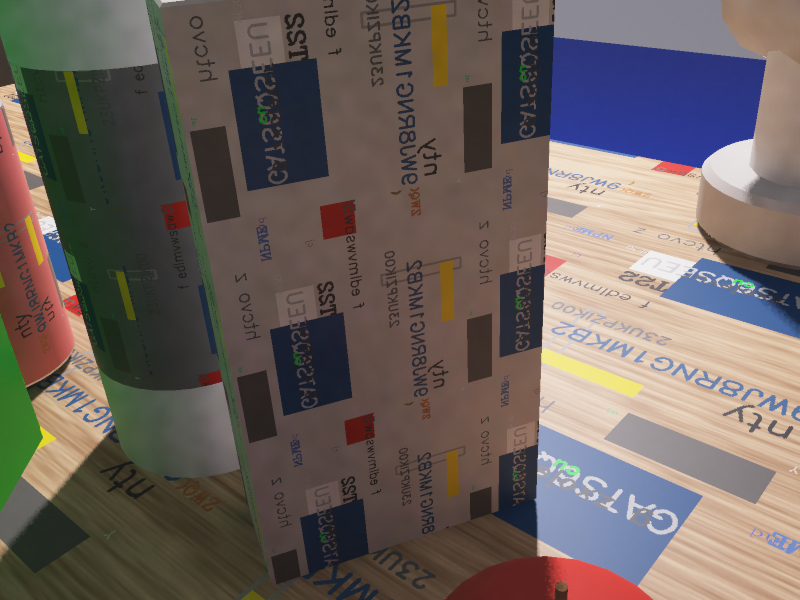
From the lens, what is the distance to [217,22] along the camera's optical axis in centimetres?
17.1

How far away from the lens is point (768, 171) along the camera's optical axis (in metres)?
0.422

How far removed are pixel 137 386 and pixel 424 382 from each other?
10.8 cm

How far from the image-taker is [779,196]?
0.404 meters

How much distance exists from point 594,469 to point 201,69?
196 millimetres

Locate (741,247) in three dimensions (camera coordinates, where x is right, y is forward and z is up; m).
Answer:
(0.179, 0.420, 0.027)

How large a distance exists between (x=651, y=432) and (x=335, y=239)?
0.541 ft

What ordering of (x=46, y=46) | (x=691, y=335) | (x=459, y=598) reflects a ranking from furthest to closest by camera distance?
1. (x=691, y=335)
2. (x=46, y=46)
3. (x=459, y=598)

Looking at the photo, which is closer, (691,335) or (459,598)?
(459,598)

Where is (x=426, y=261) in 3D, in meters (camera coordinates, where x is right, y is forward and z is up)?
(0.007, 0.217, 0.010)

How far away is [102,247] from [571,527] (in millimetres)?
177

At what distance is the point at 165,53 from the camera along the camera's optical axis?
178mm

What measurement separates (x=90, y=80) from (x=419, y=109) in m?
0.097

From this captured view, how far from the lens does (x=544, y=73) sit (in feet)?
0.671

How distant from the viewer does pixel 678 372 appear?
0.338m

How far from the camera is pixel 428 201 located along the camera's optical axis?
209 millimetres

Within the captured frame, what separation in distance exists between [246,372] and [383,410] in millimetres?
44

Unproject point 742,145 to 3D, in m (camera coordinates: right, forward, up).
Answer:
(0.201, 0.470, 0.091)

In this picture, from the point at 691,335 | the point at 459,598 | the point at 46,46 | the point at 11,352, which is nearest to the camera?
the point at 459,598

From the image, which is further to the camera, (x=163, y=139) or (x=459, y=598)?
(x=163, y=139)

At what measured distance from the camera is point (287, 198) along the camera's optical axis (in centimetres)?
19.5

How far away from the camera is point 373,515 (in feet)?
0.831
